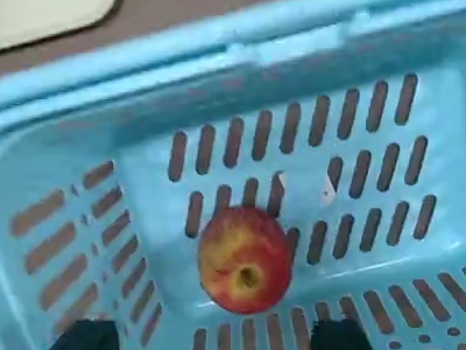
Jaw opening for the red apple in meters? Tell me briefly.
0.063 metres or so.
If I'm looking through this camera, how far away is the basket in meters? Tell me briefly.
Estimated at 0.173 metres.
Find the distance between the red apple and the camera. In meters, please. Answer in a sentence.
It's roughly 0.297 metres from the lens.
